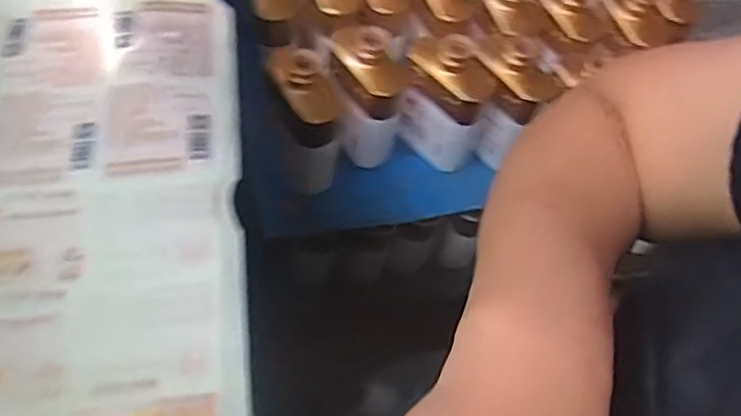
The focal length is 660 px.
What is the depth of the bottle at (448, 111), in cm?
79.7
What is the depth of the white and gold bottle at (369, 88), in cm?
78.5
